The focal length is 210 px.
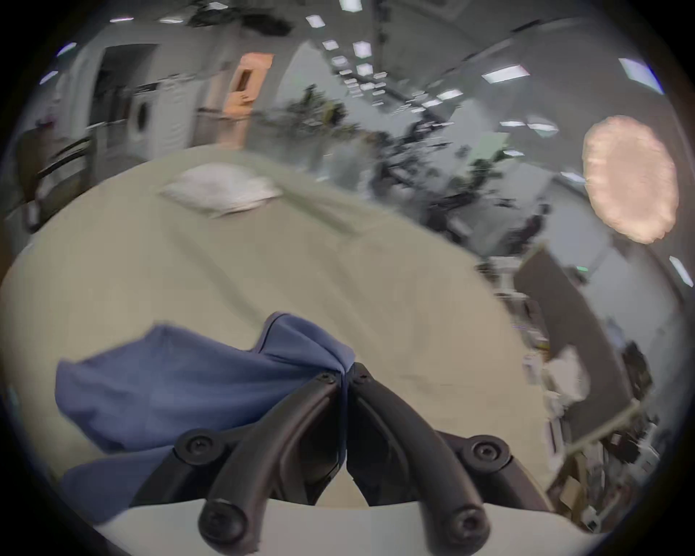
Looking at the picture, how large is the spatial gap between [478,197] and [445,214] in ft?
1.703

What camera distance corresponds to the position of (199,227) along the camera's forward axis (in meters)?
0.355

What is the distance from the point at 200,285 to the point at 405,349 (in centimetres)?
38.4

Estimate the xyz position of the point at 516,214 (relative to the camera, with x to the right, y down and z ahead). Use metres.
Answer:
(2.331, -0.896, 2.119)

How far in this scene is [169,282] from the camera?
9.82 inches

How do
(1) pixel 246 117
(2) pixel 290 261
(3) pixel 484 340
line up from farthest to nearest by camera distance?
(1) pixel 246 117
(3) pixel 484 340
(2) pixel 290 261

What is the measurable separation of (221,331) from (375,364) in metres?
0.246

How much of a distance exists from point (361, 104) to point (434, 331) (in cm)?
700.2

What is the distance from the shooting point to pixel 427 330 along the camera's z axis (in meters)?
0.443

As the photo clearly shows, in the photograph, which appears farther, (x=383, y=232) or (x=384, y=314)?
(x=383, y=232)

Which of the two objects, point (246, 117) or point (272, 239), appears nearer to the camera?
point (272, 239)

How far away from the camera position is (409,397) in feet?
0.992

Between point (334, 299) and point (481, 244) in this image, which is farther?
point (481, 244)

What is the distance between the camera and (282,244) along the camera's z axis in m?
0.432

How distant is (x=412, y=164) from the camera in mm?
3595

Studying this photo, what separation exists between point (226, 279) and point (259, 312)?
0.086m

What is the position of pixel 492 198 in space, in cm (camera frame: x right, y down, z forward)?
(186.8, -103.9, 209.4)

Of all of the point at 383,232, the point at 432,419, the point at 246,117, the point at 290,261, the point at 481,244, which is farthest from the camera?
the point at 246,117

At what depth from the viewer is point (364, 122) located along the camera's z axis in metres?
5.110

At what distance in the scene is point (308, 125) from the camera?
478.5 centimetres

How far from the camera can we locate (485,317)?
0.634 metres

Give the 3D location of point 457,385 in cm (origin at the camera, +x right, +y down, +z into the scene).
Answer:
(23.5, 22.9, 36.3)

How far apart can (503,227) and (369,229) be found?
2.781 meters
